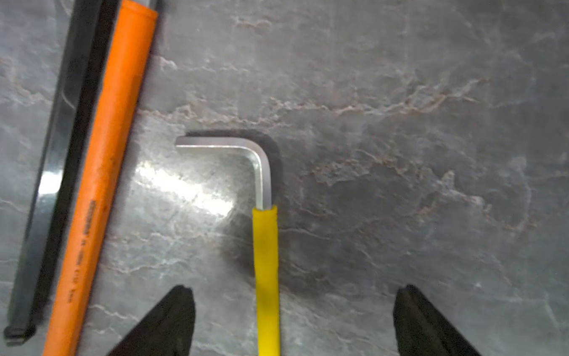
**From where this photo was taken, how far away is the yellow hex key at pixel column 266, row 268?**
~11.4 cm

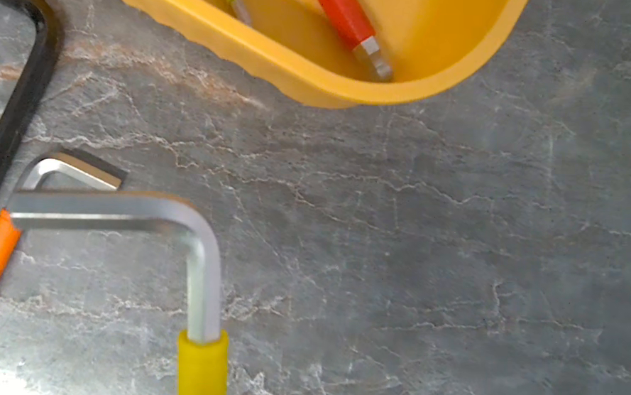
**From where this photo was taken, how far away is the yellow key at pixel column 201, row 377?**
~8.2 cm

